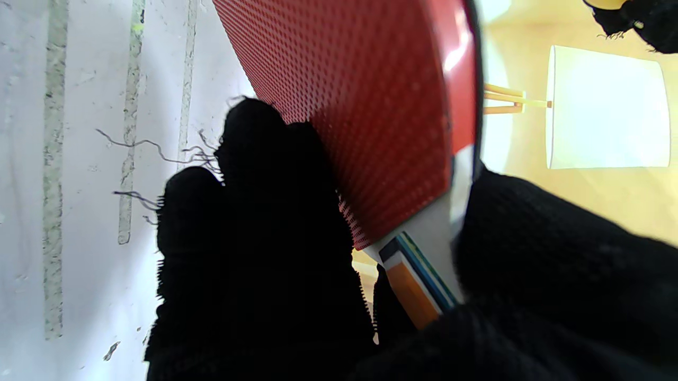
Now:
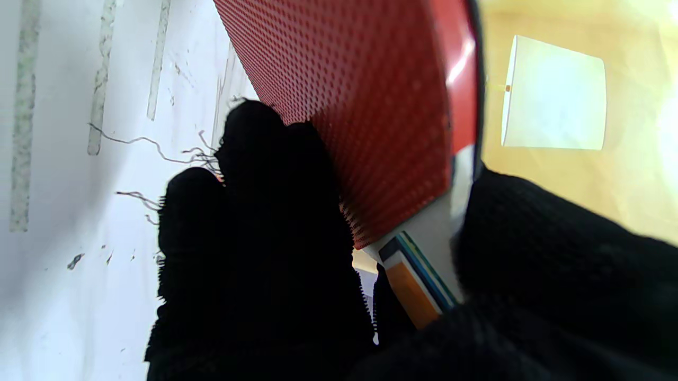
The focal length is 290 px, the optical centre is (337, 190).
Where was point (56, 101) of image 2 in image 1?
[86, 201]
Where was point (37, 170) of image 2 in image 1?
[71, 272]
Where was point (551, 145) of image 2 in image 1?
[606, 165]
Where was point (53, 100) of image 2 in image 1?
[83, 201]
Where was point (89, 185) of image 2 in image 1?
[122, 272]
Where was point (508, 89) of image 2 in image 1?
[550, 105]
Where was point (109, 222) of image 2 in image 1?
[143, 302]
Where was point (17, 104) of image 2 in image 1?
[47, 215]
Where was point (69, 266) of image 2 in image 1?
[106, 356]
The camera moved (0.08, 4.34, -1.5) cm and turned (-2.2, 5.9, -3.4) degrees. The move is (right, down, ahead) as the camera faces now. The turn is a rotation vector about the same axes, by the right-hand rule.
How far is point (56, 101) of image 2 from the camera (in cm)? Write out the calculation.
In image 1: (86, 201)
Lens distortion: small
Without the rotation = (86, 201) rotated by (2.2, -5.9, 3.4) degrees = (28, 173)
Shift in y = 173 − 101 = 72 px
Pixels from centre = 173 − 190 = -17 px
Depth = (focal length × move down − pixels from centre × move ahead) ÷ shift = (290 × 4.34 − (-17) × (-1.5)) ÷ 72 = (1258.6 − 25.5) ÷ 72 = 1233.1 ÷ 72 = 17.1 cm
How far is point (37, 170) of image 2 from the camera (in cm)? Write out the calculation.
In image 1: (71, 272)
Lens distortion: small
Without the rotation = (71, 272) rotated by (2.2, -5.9, 3.4) degrees = (8, 250)
Shift in y = 250 − 170 = 80 px
Pixels from centre = 250 − 190 = 60 px
Depth = (focal length × move down − pixels from centre × move ahead) ÷ shift = (290 × 4.34 − 60 × (-1.5)) ÷ 80 = (1258.6 − (-90)) ÷ 80 = 1348.6 ÷ 80 = 16.9 cm
